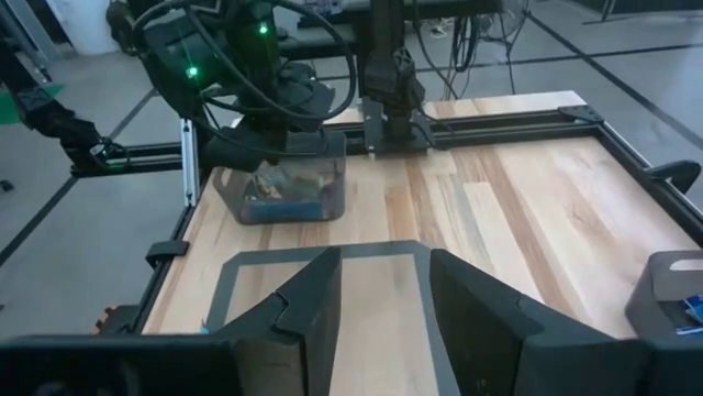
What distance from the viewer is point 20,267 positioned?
1.73 meters

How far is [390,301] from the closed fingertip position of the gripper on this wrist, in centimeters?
35.5

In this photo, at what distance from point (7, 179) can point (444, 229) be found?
2979mm

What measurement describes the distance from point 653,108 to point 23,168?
4307 millimetres

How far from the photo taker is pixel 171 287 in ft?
1.61

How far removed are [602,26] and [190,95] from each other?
4.47 meters

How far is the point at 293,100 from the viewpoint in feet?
1.30

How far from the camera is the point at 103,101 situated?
3.11m

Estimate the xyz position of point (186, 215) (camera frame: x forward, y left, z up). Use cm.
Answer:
(59.7, 28.0, -2.4)

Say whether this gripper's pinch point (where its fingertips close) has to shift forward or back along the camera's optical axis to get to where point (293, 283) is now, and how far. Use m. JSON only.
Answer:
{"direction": "back", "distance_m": 0.029}

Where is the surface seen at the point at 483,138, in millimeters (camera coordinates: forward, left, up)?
(667, -245, 117)

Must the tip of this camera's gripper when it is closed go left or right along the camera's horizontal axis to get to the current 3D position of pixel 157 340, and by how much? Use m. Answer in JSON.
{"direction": "left", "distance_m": 0.030}

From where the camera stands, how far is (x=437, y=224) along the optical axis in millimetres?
532

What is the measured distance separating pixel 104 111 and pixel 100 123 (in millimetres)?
208

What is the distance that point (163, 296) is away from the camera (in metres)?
0.48

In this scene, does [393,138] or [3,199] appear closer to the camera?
[393,138]

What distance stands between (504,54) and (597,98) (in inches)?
37.16

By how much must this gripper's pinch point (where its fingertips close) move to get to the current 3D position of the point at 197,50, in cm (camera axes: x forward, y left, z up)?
(20.5, 14.9, 15.2)

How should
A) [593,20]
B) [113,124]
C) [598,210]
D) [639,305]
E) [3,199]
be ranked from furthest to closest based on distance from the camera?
[593,20] > [113,124] > [3,199] > [598,210] > [639,305]

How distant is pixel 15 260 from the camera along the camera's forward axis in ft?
5.79

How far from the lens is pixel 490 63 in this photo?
306.8 cm

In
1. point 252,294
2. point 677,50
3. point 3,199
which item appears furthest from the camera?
point 677,50

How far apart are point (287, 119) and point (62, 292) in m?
1.80

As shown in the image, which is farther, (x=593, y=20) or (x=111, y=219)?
(x=593, y=20)

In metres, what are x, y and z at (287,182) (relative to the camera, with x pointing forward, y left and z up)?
(0.550, 0.102, 0.029)

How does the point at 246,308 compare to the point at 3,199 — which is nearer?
the point at 246,308

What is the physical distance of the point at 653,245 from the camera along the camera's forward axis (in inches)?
18.61
